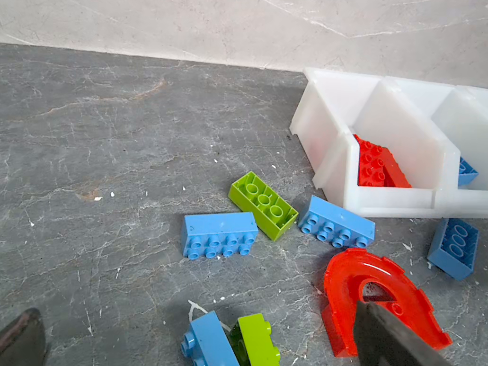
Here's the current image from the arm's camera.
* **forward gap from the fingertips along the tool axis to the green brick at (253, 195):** 8 in
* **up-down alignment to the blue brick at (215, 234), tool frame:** 4 in down
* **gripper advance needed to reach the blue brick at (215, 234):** 6 in
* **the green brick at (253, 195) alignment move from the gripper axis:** 2 in right, 4 in down
